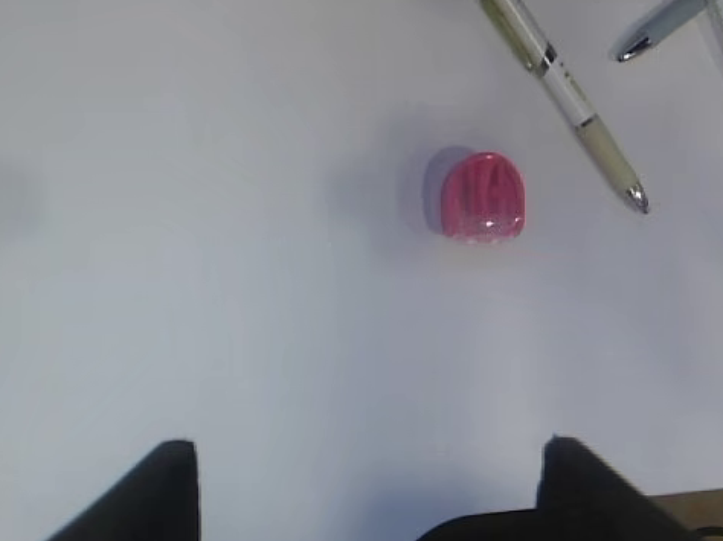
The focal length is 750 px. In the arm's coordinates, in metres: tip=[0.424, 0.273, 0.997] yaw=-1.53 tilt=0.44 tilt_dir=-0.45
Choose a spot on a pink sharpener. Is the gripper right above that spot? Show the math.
Pink sharpener: at (481, 197)
Where the gripper would land: (257, 376)
Offset right in the image ≈ 0.100 m
Offset up in the image ≈ 0.082 m
Image right, in the arm's axes = (cos(yaw), sin(yaw)) = (cos(-1.53), sin(-1.53)) = (0.041, -0.999)
Image up, in the arm's axes = (-sin(yaw), cos(yaw)) = (0.999, 0.041)
Move = offset right * image right + offset up * image up = 0.100 * (0.041, -0.999) + 0.082 * (0.999, 0.041) = (0.086, -0.097) m
Target = tip + move = (0.424, 0.273) + (0.086, -0.097) = (0.510, 0.176) m
Length of the move = sqrt(0.086^2 + (-0.097)^2) = 0.130 m
Lined up (within 0.02 m)? 0.130 >= 0.02, so no
